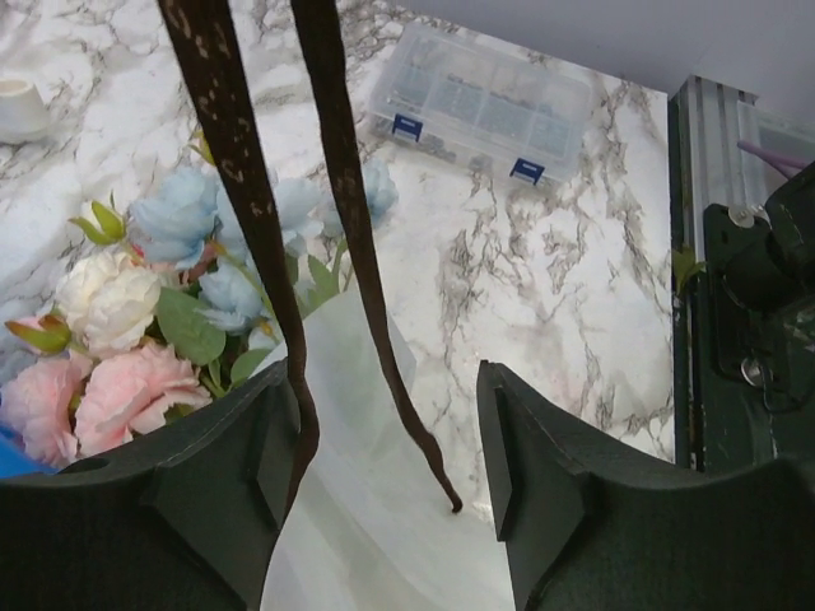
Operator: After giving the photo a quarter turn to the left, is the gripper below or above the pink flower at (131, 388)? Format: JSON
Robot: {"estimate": "above"}
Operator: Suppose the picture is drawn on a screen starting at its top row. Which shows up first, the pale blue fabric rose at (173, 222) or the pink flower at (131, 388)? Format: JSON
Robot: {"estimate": "the pale blue fabric rose"}
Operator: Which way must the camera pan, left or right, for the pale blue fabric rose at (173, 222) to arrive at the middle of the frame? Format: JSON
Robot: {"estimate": "left"}
